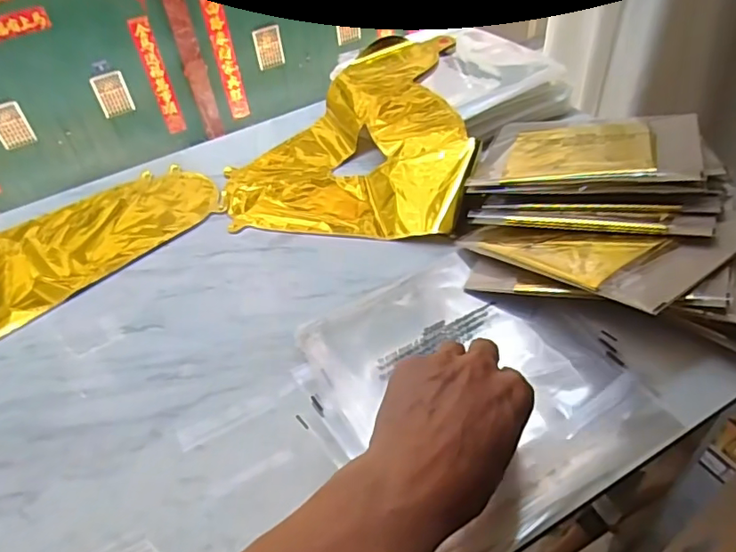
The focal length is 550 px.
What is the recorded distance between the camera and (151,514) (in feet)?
1.21

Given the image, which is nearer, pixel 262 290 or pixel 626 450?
pixel 626 450

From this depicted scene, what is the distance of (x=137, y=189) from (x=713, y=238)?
1.952ft

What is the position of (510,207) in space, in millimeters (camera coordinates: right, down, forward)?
(135, -65, 523)

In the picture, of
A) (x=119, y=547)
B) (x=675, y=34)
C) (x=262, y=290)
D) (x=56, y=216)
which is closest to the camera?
(x=119, y=547)

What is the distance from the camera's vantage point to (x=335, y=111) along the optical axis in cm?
70.0

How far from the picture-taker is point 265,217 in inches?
23.47

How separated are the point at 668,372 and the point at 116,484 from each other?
40.8cm

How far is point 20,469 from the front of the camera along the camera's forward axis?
1.320 ft

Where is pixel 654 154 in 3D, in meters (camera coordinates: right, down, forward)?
(0.258, -0.109, 0.498)

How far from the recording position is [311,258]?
54.2 cm

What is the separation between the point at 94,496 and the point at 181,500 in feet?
0.21

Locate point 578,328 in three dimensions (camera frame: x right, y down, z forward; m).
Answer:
(0.168, 0.042, 0.443)

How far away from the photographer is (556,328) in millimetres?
446

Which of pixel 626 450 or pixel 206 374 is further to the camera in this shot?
pixel 206 374

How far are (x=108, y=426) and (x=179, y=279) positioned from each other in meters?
0.16

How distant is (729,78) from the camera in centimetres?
78.4

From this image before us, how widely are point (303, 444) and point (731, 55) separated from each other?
2.591ft

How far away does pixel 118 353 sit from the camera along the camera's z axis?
0.47 metres

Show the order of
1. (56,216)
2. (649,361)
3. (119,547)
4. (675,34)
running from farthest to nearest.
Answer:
(675,34) → (56,216) → (649,361) → (119,547)

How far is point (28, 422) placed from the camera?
429mm

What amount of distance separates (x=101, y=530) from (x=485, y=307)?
1.086ft

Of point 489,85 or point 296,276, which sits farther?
point 489,85
